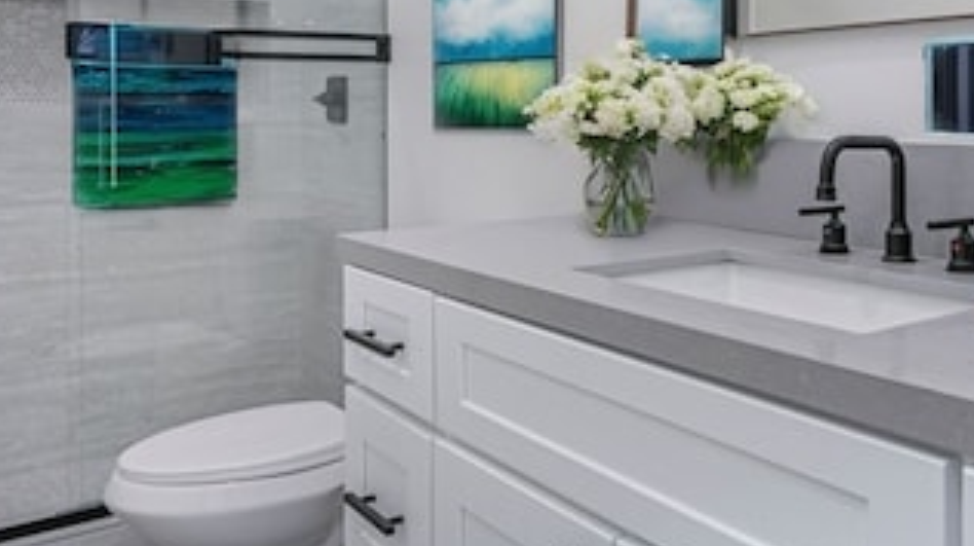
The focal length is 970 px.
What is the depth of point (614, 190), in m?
1.633
